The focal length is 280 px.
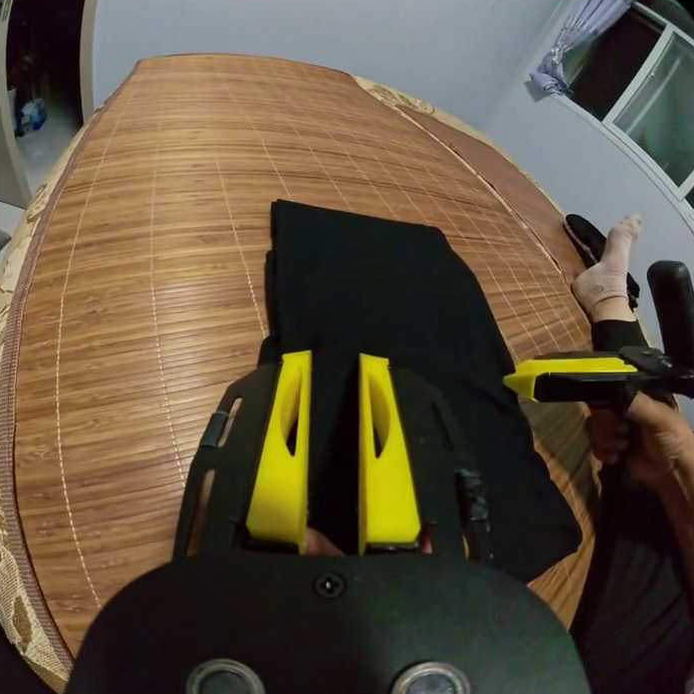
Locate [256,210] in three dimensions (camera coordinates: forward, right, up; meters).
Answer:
(0.267, -0.092, 0.143)

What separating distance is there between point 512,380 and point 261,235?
0.889ft

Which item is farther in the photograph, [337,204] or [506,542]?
[337,204]

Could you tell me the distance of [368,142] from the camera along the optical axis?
489 millimetres

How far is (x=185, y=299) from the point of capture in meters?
0.189

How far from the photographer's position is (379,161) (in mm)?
449

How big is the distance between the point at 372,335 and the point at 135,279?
19.6 cm

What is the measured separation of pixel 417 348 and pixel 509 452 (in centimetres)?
12.8

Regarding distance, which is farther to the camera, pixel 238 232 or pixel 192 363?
pixel 238 232

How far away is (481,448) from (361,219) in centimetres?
25.4

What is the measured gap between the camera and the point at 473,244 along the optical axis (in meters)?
0.410

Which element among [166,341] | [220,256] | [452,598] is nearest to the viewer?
[452,598]

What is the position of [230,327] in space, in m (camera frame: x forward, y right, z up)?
(0.193, -0.083, 0.014)

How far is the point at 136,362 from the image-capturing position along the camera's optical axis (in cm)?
15.3

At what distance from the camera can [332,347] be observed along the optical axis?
0.211 m

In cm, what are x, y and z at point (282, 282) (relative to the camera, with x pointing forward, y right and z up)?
(21.8, -5.0, 5.1)

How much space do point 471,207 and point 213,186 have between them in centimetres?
46.5

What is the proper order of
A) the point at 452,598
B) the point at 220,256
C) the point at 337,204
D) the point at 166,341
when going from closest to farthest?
1. the point at 452,598
2. the point at 166,341
3. the point at 220,256
4. the point at 337,204

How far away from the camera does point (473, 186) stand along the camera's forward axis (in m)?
0.582

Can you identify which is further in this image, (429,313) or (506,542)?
(429,313)

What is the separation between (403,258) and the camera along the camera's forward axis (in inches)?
11.10

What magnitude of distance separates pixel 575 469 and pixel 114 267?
0.538 meters

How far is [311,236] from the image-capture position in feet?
0.838
